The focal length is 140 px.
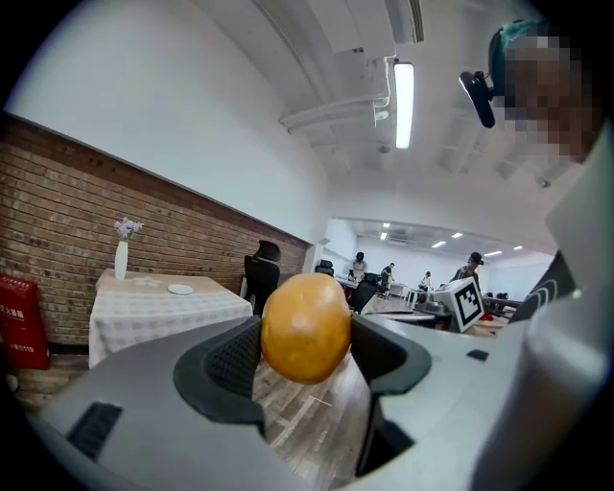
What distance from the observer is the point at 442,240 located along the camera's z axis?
192.01 inches

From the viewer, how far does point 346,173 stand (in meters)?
3.069

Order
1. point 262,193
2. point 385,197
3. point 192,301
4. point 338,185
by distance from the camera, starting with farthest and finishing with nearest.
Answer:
point 338,185 > point 385,197 > point 262,193 > point 192,301

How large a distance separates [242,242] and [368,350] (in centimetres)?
175.1

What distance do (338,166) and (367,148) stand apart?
82.5cm

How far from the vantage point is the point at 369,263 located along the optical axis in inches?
241.17

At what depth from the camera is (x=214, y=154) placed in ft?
3.323

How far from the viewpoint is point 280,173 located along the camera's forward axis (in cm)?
182.9

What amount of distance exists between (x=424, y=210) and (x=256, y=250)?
3.002 m

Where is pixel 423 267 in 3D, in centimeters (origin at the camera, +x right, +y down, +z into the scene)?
(521.6, 96.2, 547.4)

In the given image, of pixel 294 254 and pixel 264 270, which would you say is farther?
pixel 294 254

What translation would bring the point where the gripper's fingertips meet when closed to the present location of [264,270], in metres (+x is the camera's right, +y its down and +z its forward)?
(-0.414, 0.184, 1.212)

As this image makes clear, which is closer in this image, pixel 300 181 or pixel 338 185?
pixel 300 181

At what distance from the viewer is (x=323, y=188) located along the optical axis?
312.3 cm

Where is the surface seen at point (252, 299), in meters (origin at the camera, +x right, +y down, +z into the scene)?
(-0.565, 0.560, 1.398)

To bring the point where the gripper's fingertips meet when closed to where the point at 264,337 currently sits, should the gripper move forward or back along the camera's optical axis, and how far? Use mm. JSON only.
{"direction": "back", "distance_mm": 29}

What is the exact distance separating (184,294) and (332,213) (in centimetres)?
294.1

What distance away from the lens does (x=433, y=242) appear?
518.1 centimetres

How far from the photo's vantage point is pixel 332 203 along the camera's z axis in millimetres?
3173

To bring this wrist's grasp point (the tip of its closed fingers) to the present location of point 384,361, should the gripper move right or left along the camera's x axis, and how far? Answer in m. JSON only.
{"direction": "right", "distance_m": 0.030}

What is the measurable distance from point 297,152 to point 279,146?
45.9 cm

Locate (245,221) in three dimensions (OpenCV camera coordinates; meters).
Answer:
(-0.732, -0.291, 1.614)

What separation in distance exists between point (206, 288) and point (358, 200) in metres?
2.970

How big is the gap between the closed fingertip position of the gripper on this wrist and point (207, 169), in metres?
1.414

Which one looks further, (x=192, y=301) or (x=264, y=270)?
(x=264, y=270)

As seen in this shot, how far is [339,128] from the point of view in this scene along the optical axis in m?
1.879

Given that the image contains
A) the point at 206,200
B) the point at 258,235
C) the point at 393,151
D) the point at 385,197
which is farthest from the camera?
the point at 385,197
